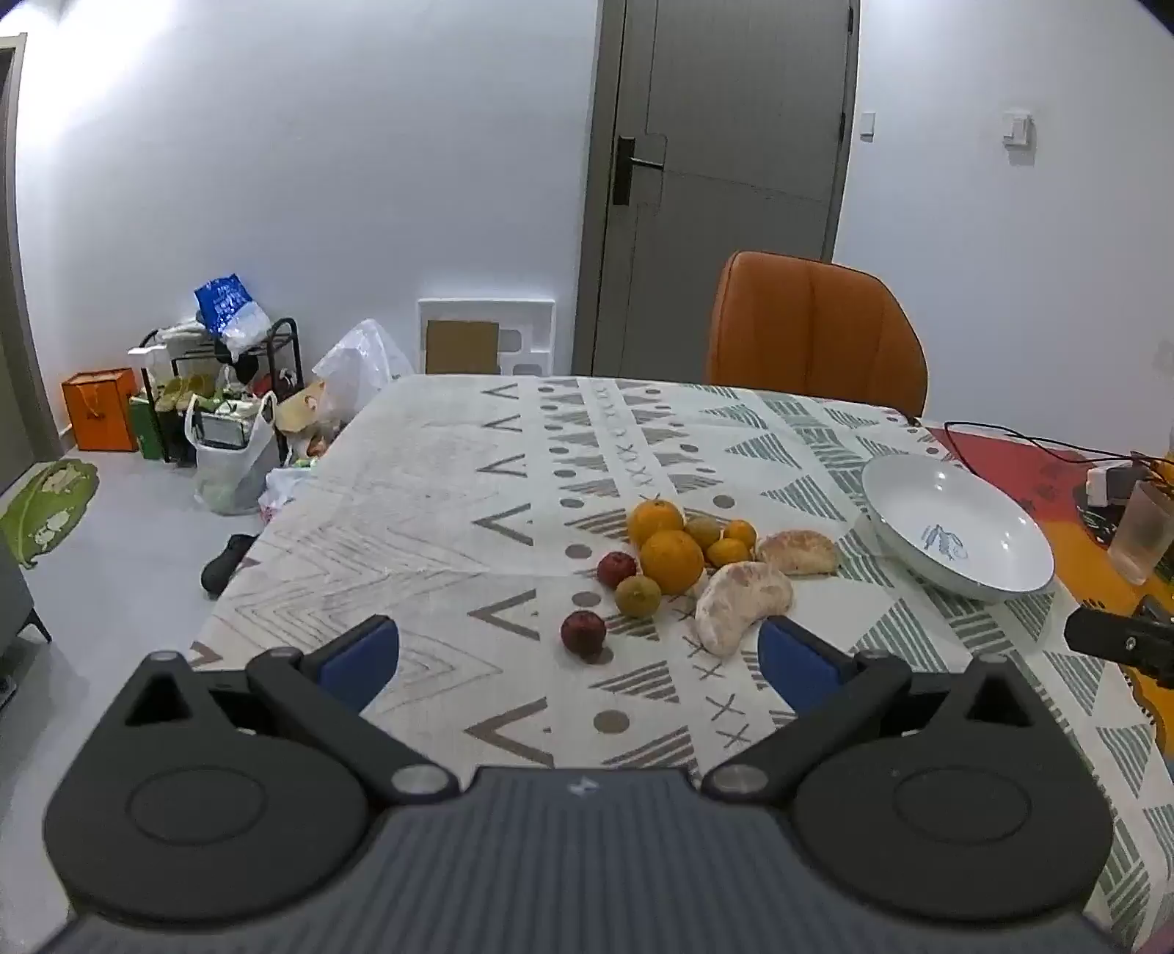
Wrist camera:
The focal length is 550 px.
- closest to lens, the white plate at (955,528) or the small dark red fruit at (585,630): The small dark red fruit.
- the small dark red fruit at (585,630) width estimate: 2.6 centimetres.
